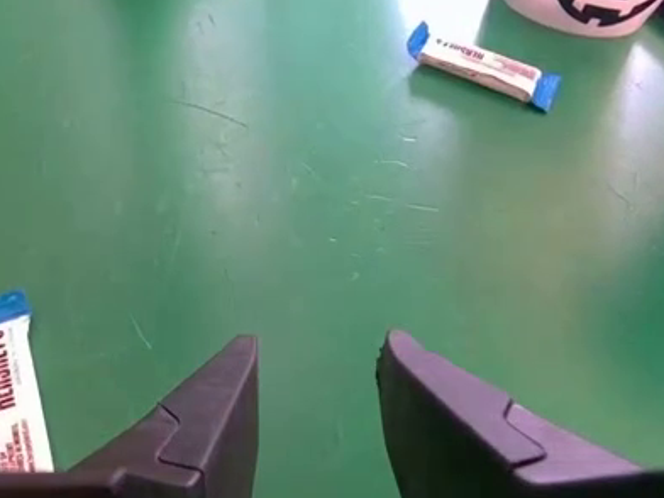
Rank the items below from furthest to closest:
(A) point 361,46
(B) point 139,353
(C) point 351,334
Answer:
(A) point 361,46 → (C) point 351,334 → (B) point 139,353

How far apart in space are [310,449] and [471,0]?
359 mm

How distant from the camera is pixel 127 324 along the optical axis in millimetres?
202

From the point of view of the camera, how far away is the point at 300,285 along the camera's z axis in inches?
8.98

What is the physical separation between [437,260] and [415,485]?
0.171 metres

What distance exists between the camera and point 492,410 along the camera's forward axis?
74 mm

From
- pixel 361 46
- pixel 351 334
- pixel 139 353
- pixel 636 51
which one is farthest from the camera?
pixel 636 51

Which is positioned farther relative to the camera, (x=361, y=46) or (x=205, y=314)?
(x=361, y=46)

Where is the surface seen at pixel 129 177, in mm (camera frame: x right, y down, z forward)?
(-95, -34, 250)

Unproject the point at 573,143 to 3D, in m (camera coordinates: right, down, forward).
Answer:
(0.133, -0.059, 0.324)

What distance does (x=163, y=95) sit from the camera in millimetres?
293

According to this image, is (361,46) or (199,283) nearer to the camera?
(199,283)

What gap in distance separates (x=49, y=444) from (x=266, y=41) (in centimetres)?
26.4

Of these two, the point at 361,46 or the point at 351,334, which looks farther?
the point at 361,46

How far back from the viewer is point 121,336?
19.8 centimetres

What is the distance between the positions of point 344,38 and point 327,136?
0.331ft

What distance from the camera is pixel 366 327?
220 mm

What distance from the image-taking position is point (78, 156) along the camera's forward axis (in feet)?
0.828

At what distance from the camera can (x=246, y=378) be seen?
82 mm

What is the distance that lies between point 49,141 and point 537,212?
24.1 centimetres

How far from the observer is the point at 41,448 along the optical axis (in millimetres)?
161

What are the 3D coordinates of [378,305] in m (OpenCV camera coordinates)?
(0.018, 0.023, 0.228)

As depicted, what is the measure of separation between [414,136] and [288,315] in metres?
0.137
